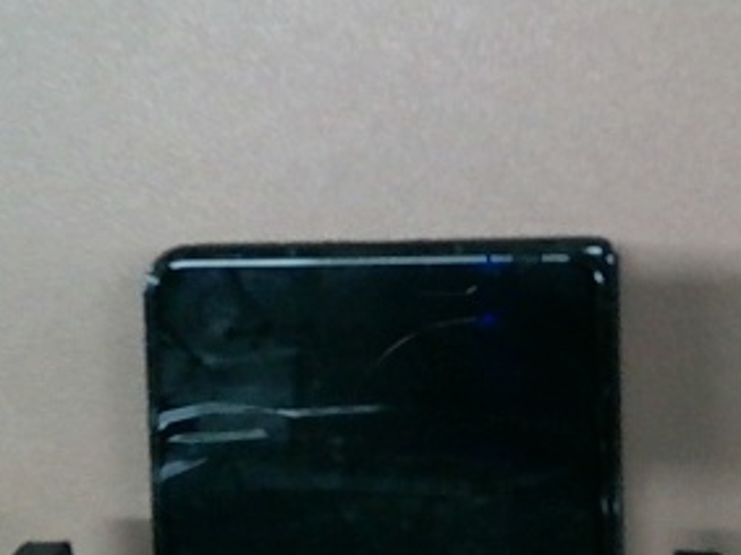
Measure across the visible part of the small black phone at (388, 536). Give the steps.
Actual size ≈ 6.7 cm
Edge pixels: (156, 541), (620, 533)
Size in pixels = √((620 − 156)² + (541 − 533)²) = 464 px
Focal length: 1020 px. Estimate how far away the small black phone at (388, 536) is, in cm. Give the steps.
Depth = focal length × actual size ÷ size in pixels = 1020 × 6.7 ÷ 464 = 14.7 cm
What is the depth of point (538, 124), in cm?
15.5
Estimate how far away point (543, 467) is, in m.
0.142
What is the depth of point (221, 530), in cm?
14.7
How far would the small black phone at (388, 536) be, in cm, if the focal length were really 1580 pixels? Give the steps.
Depth = focal length × actual size ÷ size in pixels = 1580 × 6.7 ÷ 464 = 22.8 cm
